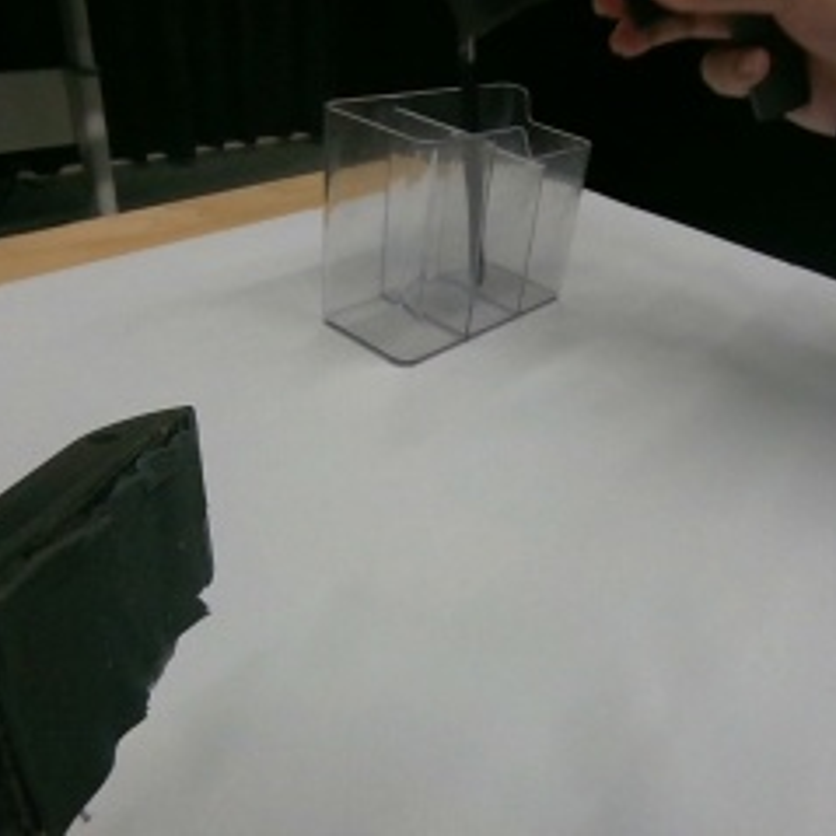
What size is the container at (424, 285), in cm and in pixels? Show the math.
Actual size ≈ 12.6 cm
Edges: (456, 89), (456, 344)
Apparent size = 344 − 89 = 255 px
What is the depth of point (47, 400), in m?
0.291
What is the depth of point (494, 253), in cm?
35.8
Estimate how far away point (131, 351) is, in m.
0.326
